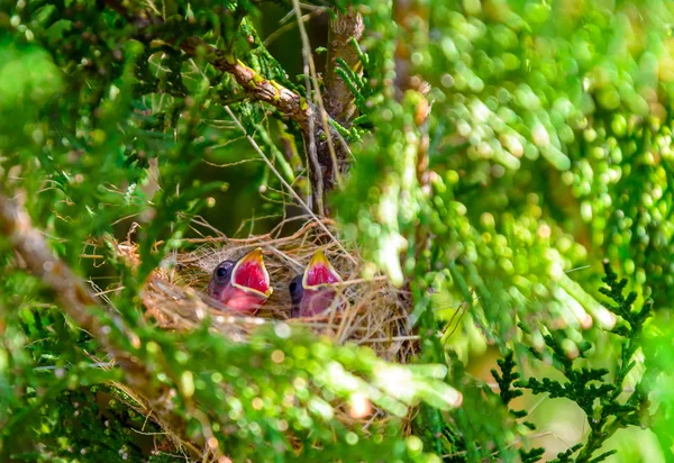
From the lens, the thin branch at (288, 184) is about 40 centimetres away.
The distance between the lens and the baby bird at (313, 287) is 39 centimetres.
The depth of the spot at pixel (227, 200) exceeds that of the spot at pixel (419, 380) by 22 centimetres.
